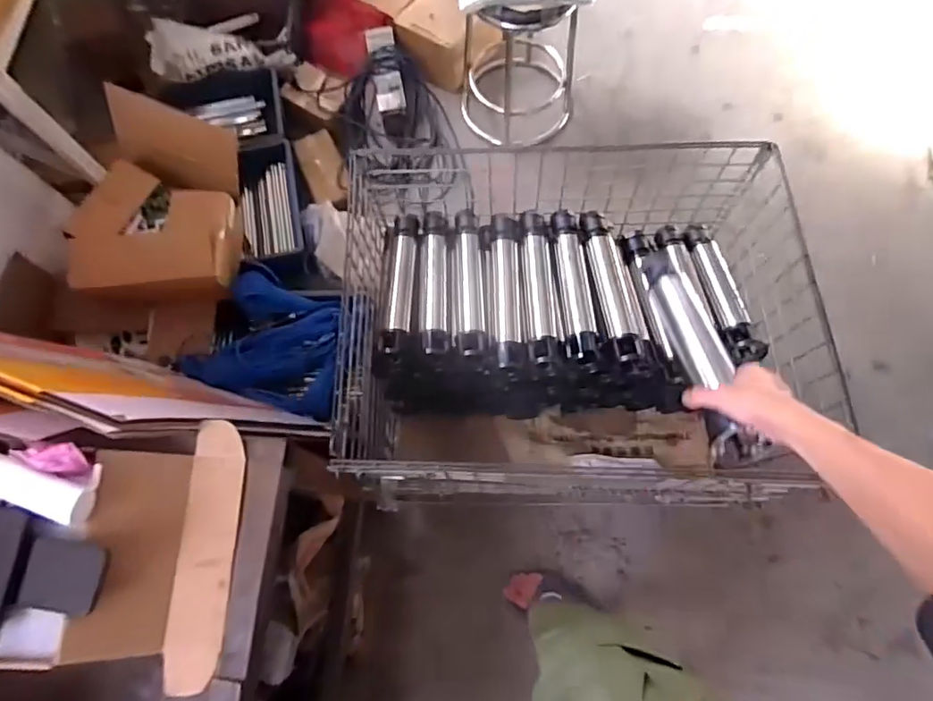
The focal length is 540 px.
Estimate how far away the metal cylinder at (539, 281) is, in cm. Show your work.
Opposite edges: (534, 211), (545, 369)
Actual span ≈ 31.9 cm
Span in pixels = sqrt((545 - 534)^2 + (369 - 211)^2) = 158 px
Depth = focal length * actual span / span in pixels = 540 * 31.9 / 158 = 109.0 cm
